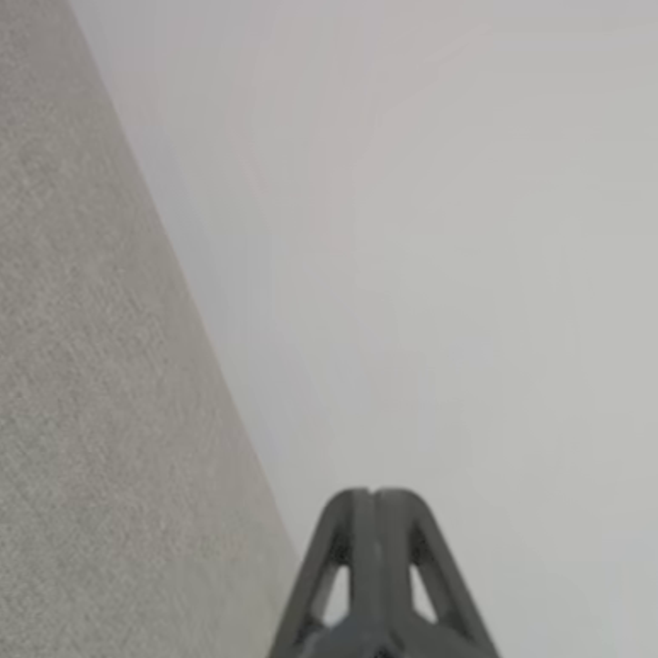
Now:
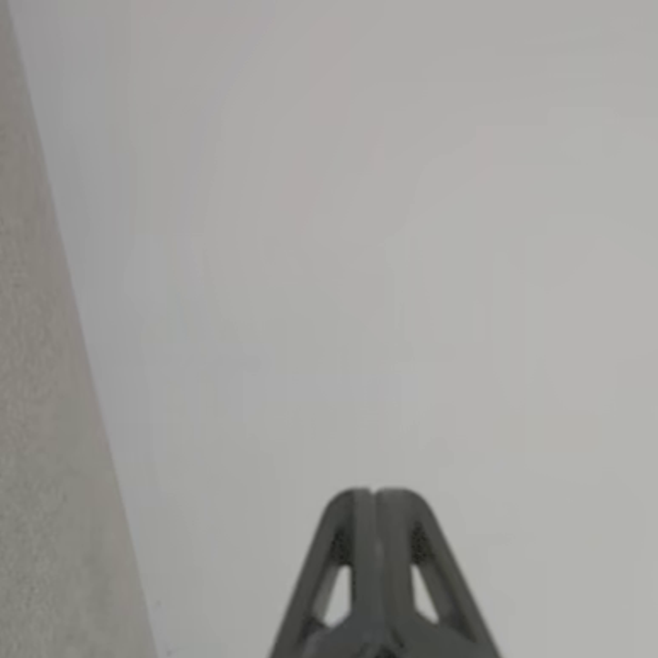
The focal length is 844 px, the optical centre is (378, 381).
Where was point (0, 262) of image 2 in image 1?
[149, 344]
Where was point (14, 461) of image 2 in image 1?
[191, 519]
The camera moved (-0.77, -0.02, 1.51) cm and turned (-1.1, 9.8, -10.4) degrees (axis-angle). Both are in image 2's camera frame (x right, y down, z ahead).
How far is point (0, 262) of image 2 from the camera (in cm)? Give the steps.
In image 1: (149, 344)
Lens distortion: small
Without the rotation = (149, 344) rotated by (1.1, -9.8, 10.4) degrees = (-2, 268)
Disparity in y = 268 - 262 = 6 px, too small to triangulate
Estimated depth: about 32.0 cm
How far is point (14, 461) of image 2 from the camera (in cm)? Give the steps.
In image 1: (191, 519)
Lens distortion: small
Without the rotation = (191, 519) rotated by (1.1, -9.8, 10.4) degrees = (11, 458)
Disparity in x = 11 - 14 = -3 px, too small to triangulate
Estimated depth: about 32.2 cm
